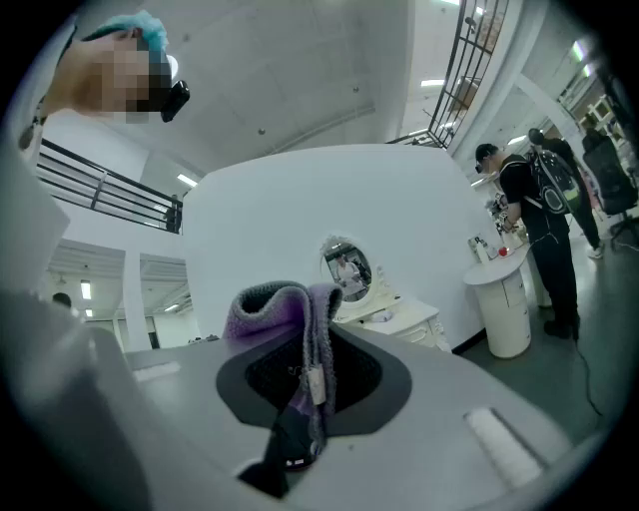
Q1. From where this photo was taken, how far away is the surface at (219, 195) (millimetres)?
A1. ~2002 mm.

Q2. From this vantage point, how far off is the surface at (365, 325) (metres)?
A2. ~1.149 m.

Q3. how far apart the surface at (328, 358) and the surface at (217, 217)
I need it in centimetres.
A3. ~244.3 cm.

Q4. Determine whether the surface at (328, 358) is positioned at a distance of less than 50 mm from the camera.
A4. No.

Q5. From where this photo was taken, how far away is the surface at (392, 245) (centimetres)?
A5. ~133.9 cm.

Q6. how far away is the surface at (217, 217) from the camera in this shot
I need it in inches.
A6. ~75.9 in.

